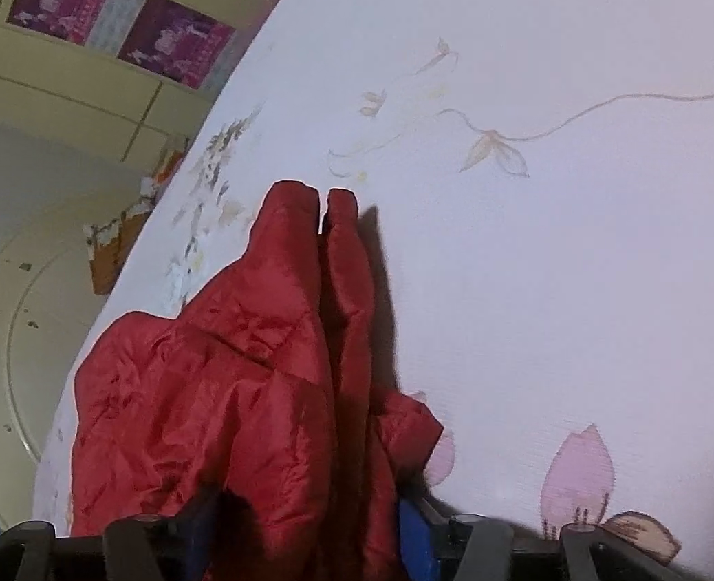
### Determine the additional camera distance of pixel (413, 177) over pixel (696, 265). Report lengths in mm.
114

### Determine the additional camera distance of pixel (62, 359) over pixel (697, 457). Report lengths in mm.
1555

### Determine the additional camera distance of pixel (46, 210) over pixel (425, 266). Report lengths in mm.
1799

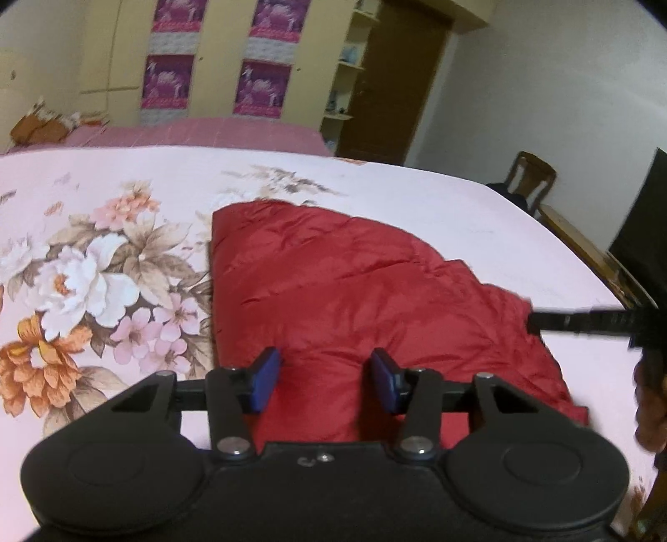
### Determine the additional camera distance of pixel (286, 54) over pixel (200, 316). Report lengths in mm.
1585

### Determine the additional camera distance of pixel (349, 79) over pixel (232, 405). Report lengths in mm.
2335

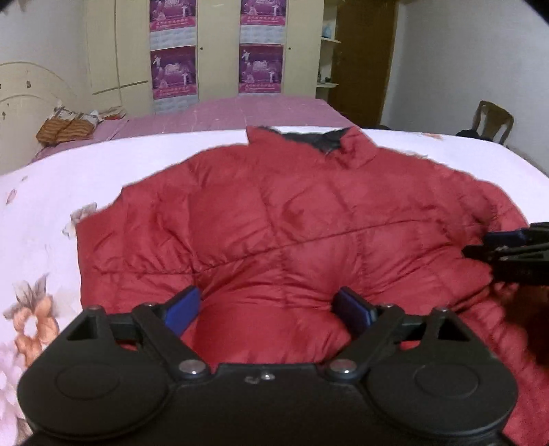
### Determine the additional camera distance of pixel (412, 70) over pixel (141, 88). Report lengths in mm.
483

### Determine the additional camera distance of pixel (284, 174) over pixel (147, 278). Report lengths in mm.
69

